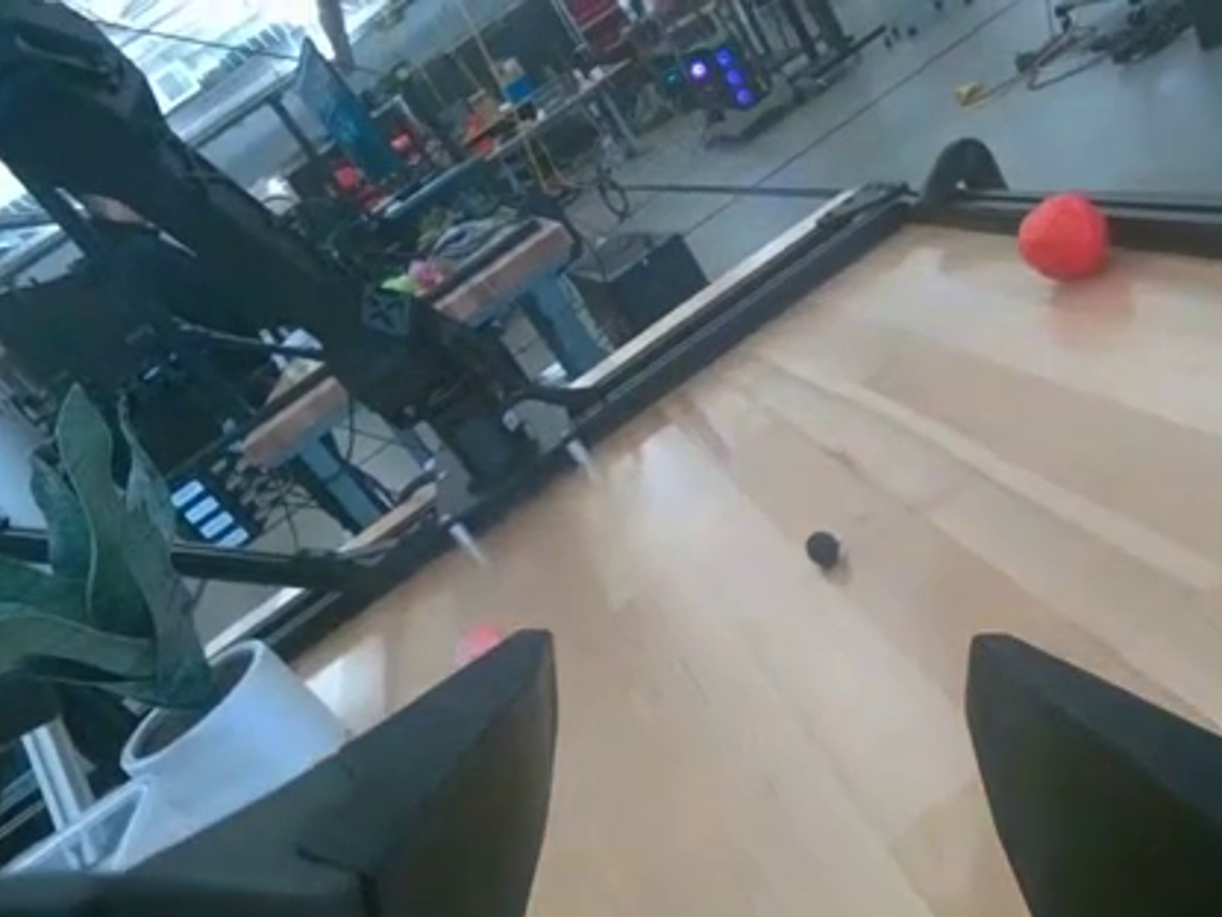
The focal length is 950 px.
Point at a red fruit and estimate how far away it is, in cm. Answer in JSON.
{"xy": [1064, 224], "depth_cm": 49.5}
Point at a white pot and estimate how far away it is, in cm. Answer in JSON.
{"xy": [268, 733], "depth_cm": 51.0}
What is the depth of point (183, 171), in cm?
54.2
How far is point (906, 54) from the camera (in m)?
4.465
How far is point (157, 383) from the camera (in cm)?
195.7
